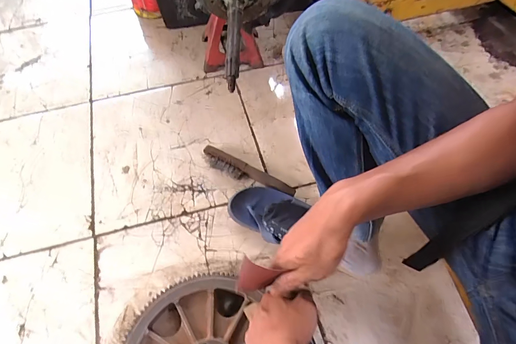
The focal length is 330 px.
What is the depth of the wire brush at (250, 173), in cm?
77.2
